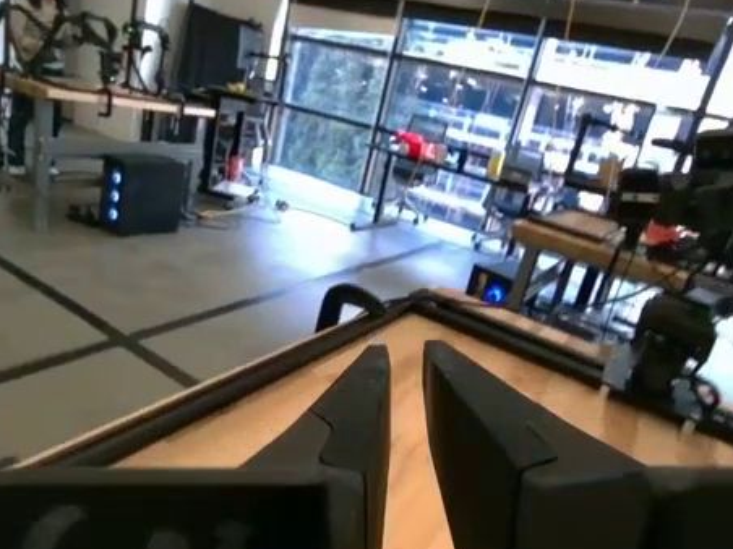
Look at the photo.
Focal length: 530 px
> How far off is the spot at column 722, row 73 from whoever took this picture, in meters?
3.713 m.
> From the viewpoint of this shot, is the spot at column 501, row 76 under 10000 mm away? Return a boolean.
True
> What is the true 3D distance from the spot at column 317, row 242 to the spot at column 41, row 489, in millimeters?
4222 mm.
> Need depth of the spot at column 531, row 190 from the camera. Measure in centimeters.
415.3 cm.
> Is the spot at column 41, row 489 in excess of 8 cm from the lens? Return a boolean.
False
